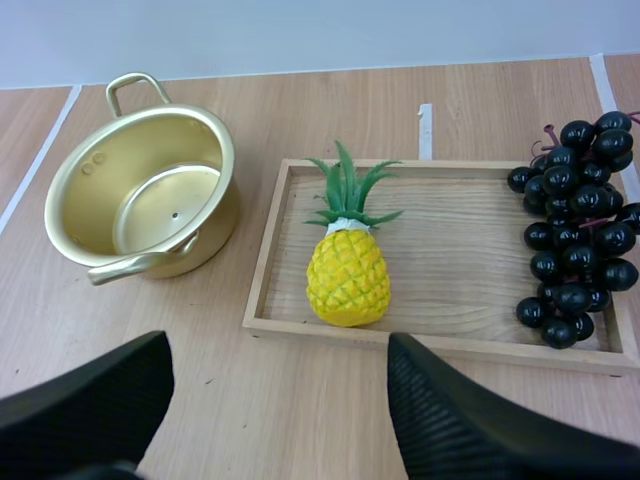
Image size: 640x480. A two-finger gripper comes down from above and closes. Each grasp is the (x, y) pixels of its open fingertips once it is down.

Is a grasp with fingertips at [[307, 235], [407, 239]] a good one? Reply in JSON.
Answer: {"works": true}

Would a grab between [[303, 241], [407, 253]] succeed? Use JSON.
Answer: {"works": true}

